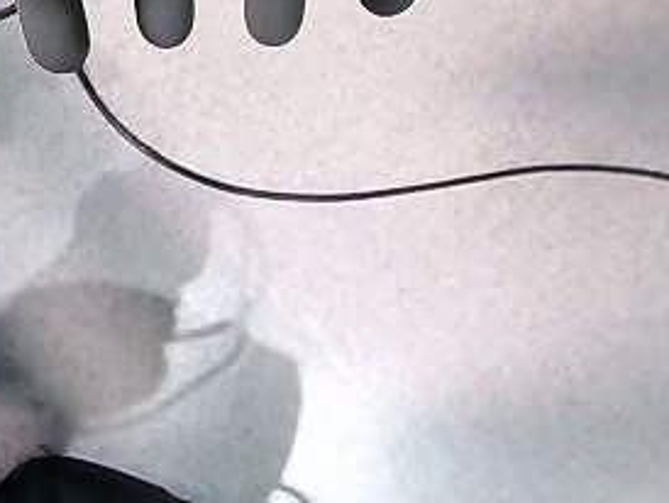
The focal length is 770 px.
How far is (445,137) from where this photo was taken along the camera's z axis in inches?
21.31

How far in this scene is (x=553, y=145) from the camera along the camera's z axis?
21.75 inches

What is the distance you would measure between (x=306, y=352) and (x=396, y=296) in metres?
0.071

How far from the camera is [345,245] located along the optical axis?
52.8cm

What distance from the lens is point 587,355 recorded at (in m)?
0.546

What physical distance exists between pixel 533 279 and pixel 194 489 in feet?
0.860

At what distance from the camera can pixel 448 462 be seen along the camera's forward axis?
53.0 cm

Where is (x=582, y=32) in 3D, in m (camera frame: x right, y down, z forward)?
(0.166, -0.151, 0.560)

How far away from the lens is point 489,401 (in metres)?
0.535

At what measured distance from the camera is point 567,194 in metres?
0.552

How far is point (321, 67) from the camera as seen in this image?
529 mm

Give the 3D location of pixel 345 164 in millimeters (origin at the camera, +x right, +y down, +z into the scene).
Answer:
(7, -60, 530)

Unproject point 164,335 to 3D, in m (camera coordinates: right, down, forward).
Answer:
(-0.112, 0.056, 0.508)

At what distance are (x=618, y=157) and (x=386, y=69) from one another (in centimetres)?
16.5

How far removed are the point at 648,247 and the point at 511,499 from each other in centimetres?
18.8

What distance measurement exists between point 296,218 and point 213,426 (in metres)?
0.148

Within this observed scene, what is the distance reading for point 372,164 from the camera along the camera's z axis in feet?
1.747

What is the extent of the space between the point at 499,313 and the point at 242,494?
0.205 metres
